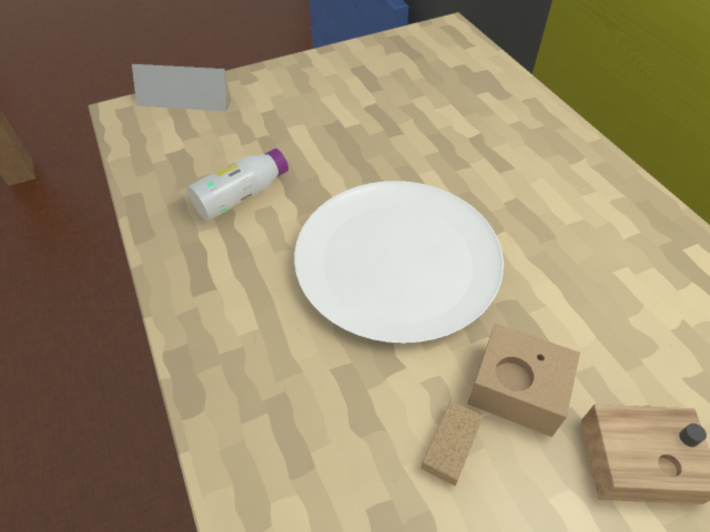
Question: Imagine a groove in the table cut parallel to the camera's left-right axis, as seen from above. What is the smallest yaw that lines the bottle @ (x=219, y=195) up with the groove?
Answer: ~40°

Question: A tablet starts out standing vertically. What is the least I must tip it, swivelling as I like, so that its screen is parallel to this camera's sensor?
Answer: ~52°

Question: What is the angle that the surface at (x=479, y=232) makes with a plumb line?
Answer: ~66°

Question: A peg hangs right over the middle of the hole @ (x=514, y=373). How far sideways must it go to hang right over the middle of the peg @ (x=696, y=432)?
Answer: ~5 in

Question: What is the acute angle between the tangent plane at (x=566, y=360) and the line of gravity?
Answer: ~90°

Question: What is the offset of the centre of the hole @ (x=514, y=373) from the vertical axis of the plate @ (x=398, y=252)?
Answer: ~7 in

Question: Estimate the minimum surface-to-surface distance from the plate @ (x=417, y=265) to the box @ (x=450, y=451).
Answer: ~2 in

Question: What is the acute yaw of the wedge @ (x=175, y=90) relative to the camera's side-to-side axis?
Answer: ~6°

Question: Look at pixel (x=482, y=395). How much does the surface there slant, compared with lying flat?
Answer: ~90°

